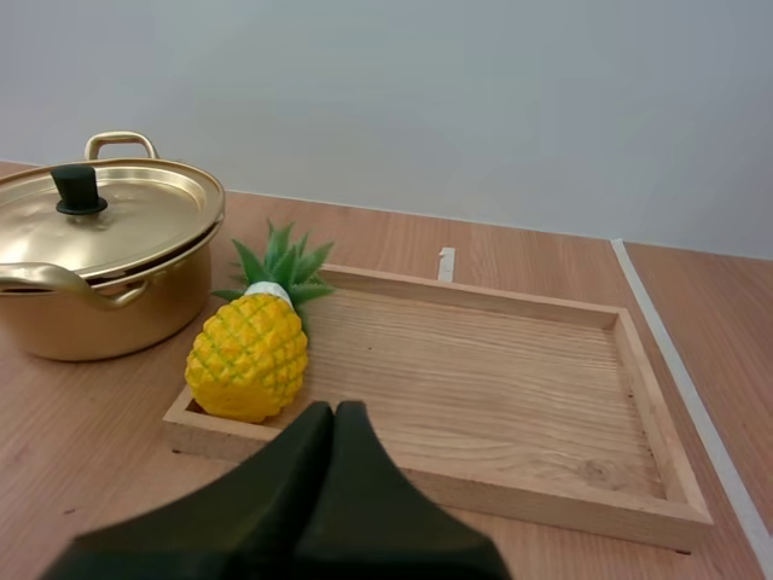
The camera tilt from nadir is 54°.
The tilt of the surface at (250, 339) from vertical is 73°.
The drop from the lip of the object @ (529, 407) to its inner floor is 0.016m.
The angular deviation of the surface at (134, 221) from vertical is 83°.
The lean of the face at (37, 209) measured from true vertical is 80°.
